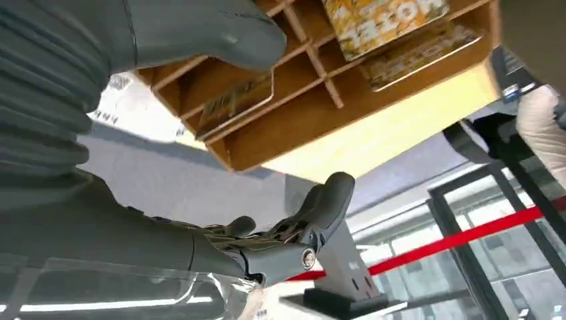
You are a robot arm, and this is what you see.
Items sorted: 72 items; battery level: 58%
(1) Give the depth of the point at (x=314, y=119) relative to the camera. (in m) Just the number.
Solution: 0.211
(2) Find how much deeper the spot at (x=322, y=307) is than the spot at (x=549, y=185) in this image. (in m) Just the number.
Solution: 0.251
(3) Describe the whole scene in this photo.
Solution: A dark grey robotic hand reaches in from the left, near a brown wooden tray divided into compartments that hold flat, card-like items. The view is tilted, with a pale yellow surface and a grey area beyond the tray. Windows and a bright red stripe appear in the background at the lower right.
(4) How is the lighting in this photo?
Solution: Bright, with daylight from the windows
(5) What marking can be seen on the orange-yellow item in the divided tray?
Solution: It has pale lettering over a busy orange-yellow pattern.
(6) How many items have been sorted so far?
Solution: 72 items
